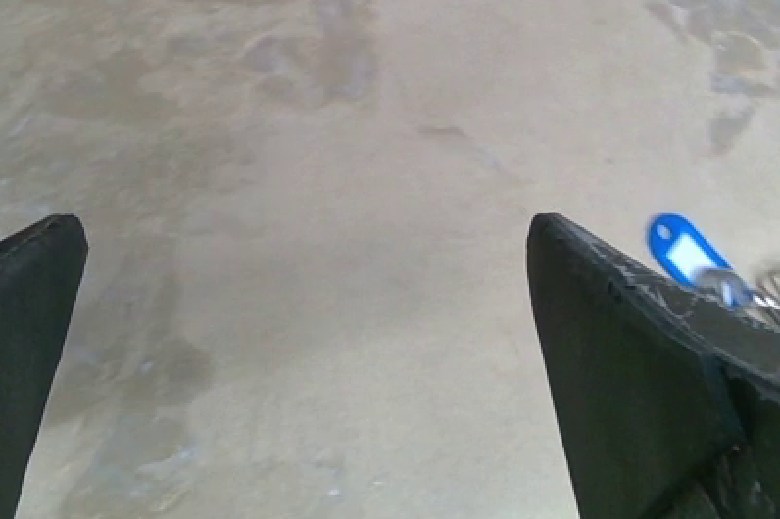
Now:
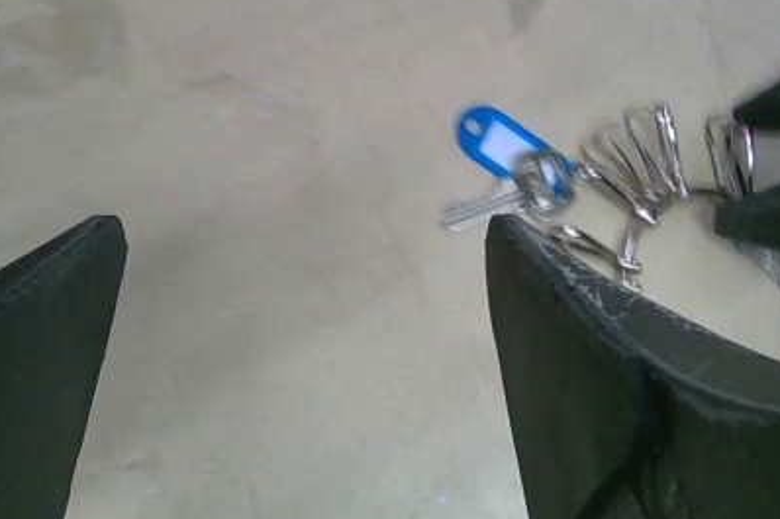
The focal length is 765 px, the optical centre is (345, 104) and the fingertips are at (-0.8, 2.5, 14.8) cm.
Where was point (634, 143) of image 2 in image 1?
out of view
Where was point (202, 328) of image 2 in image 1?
[399, 355]
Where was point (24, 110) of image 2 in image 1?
[284, 117]
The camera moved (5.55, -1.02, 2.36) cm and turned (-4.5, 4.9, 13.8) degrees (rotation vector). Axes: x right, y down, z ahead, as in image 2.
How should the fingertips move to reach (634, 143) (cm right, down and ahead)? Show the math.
Match in image 1: out of view, so can't triangulate
Depth ≈ 29.9 cm
Right of the camera = (x − centre x) × depth / focal length = (634 − 345) × 29.9 / 765 = 11.3 cm
Down from the camera = (y − centre y) × depth / focal length = (143 − 104) × 29.9 / 765 = 1.5 cm
From the fingertips = (right, down, depth) − fingertips = (11.3, 1.5, 29.9) − (-0.8, 2.5, 14.8) = (12.1, -1.0, 15.1) cm
Between the fingers? no
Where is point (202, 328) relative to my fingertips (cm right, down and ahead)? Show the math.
Match in image 1: (399, 355)
Lens distortion: small
With the camera's turn undone = (399, 355) rotated by (4.5, -4.9, -13.8) degrees = (383, 278)
Parallax in x = 383 − 202 = 181 px
Pixels from centre = 383 − 345 = 38 px
Depth = (focal length × move right − pixels from centre × move ahead) / parallax = (765 × 5.55 − 38 × 2.36) / 181 = (4245.75 − 89.68) / 181 = 4156.07 / 181 = 23.0 cm
Right of the camera = (x − centre x) × depth / focal length = (202 − 345) × 23.0 / 765 = -4.3 cm
Down from the camera = (y − centre y) × depth / focal length = (328 − 104) × 23.0 / 765 = 6.7 cm
From the fingertips = (right, down, depth) − fingertips = (-4.3, 6.7, 23.0) − (-0.8, 2.5, 14.8) = (-3.5, 4.2, 8.2) cm
Between the fingers? no
